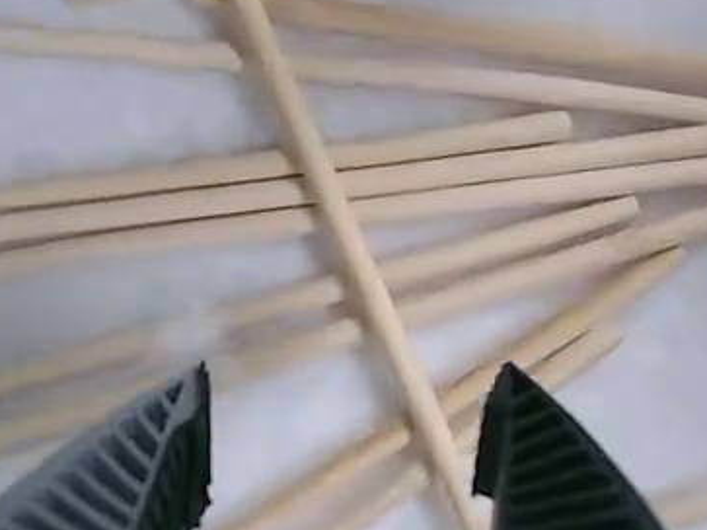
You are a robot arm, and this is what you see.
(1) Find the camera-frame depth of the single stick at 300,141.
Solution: 18 cm.
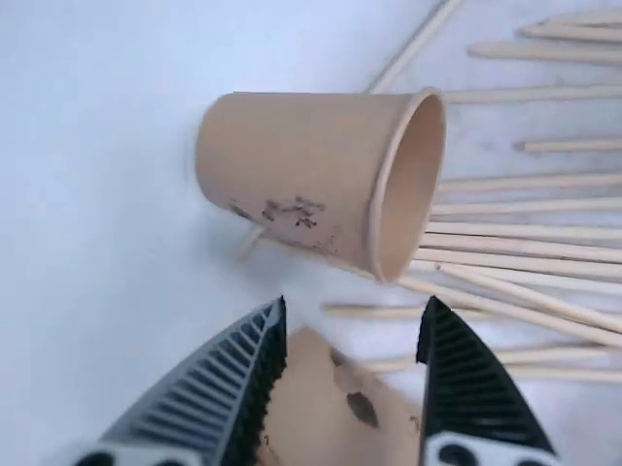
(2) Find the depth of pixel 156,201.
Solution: 25 cm.
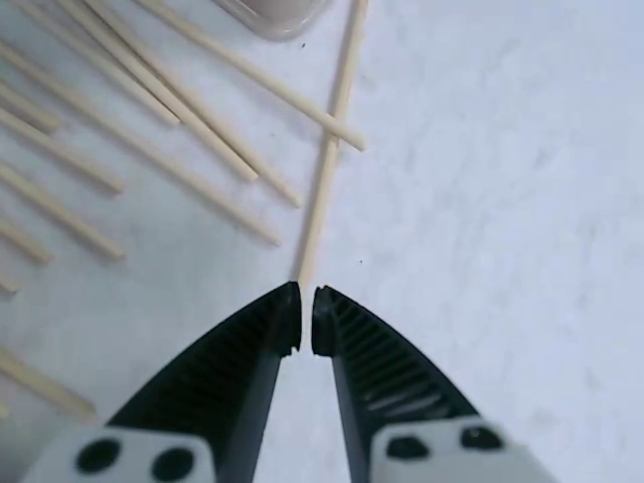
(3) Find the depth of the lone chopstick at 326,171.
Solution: 20 cm.
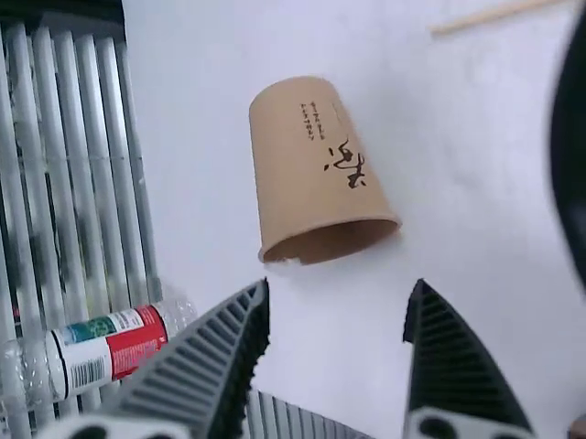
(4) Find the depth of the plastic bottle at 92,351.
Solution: 38 cm.
